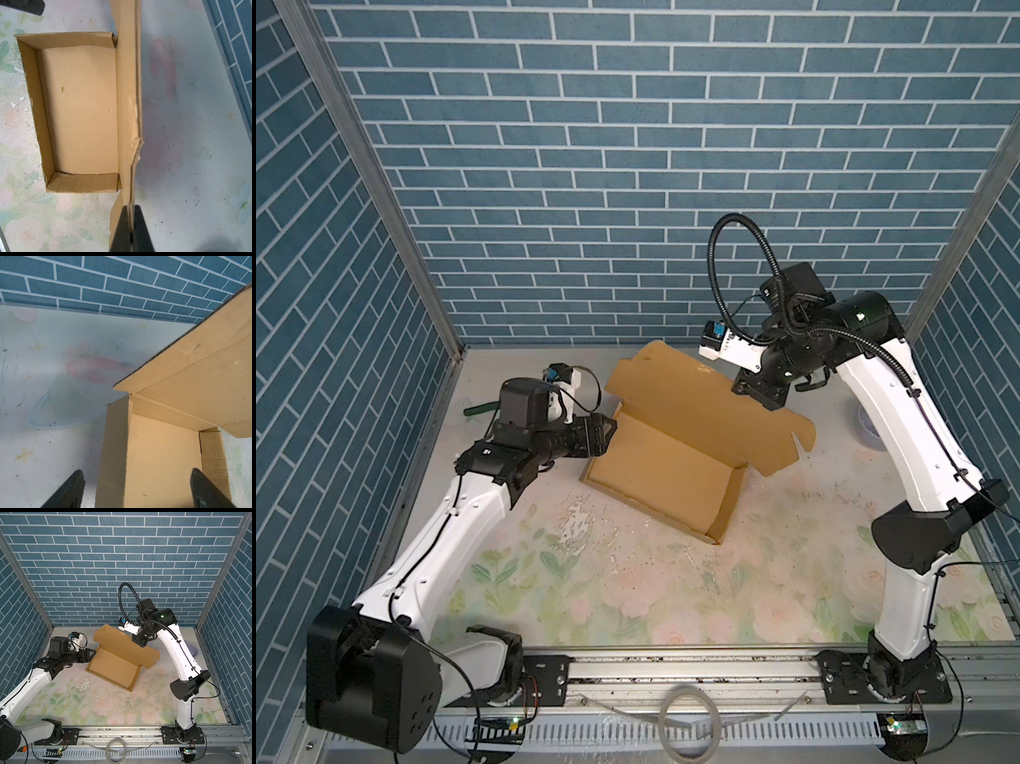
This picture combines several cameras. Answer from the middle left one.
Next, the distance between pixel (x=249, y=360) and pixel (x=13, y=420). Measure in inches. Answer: 13.7
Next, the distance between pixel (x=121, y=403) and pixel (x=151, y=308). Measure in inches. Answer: 19.1
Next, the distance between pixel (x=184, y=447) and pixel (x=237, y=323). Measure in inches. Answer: 11.1
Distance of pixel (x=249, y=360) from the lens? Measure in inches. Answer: 4.0
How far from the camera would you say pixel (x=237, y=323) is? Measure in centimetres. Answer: 7.3
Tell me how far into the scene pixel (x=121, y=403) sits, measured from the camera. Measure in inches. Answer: 7.0
